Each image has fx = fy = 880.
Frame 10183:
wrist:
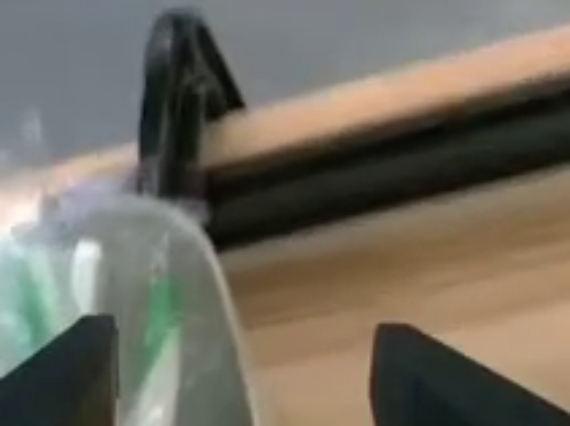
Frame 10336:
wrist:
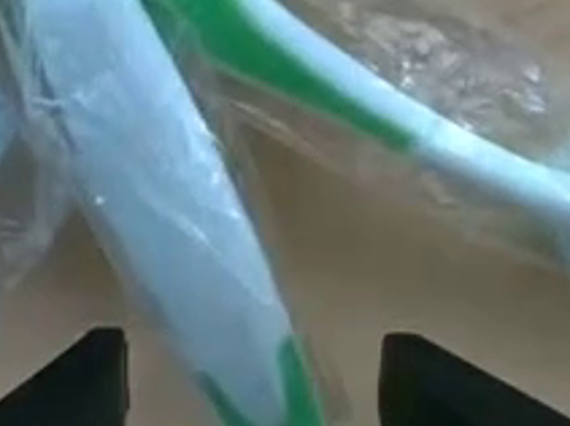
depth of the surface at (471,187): 0.103 metres.
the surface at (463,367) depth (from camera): 0.094 metres.
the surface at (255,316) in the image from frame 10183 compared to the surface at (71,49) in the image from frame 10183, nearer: The surface at (255,316) in the image from frame 10183.
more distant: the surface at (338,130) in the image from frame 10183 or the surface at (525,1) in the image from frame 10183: The surface at (525,1) in the image from frame 10183.
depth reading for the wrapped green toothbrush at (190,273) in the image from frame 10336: 0.090 metres.
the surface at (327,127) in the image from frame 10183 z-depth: 0.257 metres.
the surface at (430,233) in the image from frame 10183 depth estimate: 0.251 metres.
